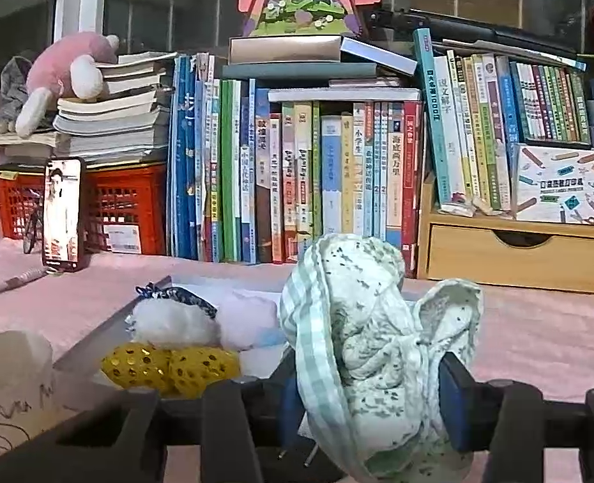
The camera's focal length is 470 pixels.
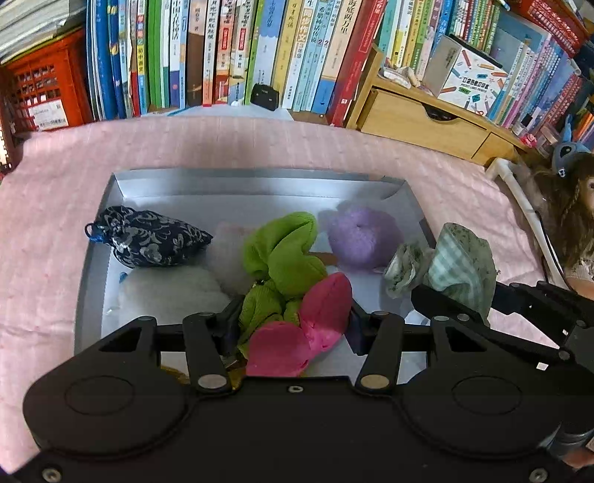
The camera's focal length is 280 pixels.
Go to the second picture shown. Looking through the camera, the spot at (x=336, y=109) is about 14.4 inches away.
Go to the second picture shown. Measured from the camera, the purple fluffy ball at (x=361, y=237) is 9.1 inches away.
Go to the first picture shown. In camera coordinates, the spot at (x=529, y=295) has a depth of 21.1 inches.
